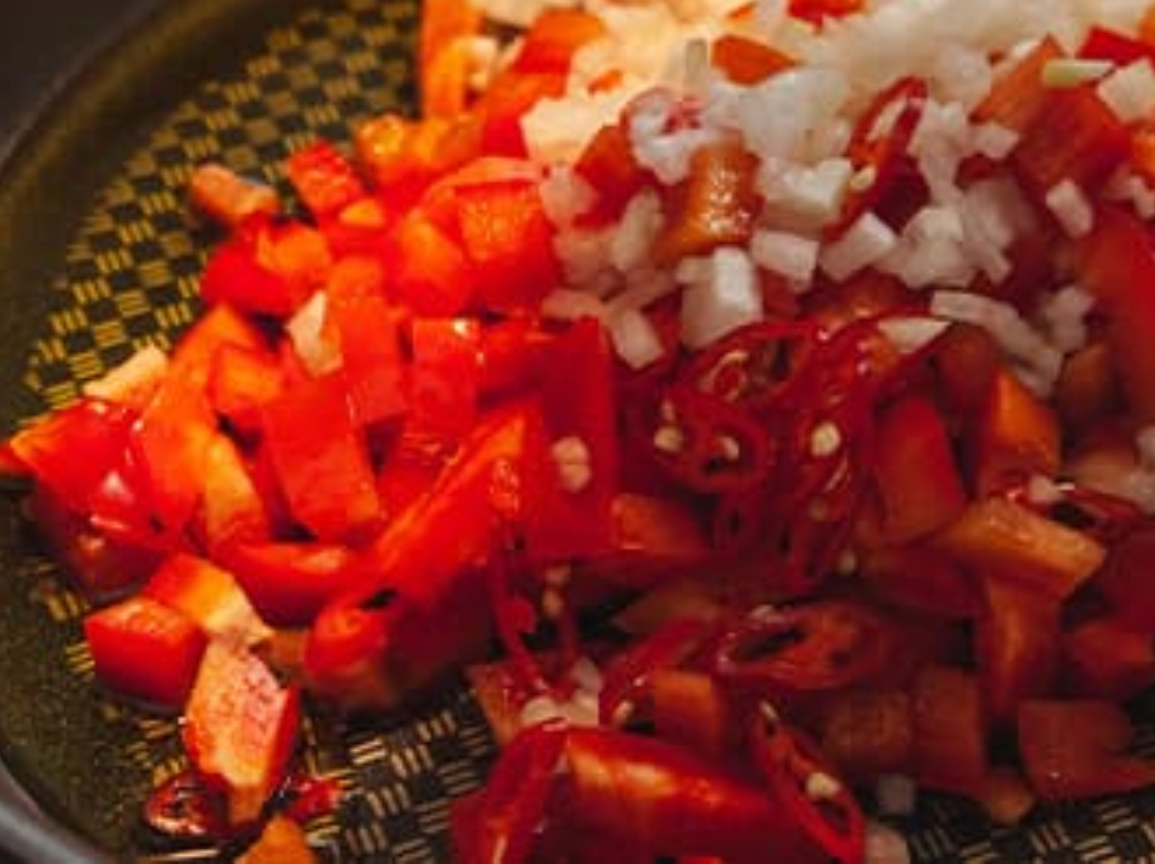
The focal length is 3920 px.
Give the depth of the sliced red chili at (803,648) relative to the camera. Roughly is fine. 17 inches
